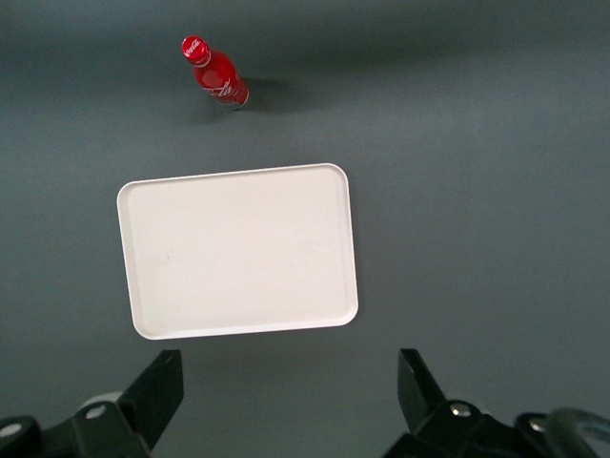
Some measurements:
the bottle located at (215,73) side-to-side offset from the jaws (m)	0.108 left
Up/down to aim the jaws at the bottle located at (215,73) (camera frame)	up
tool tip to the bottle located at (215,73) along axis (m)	0.328
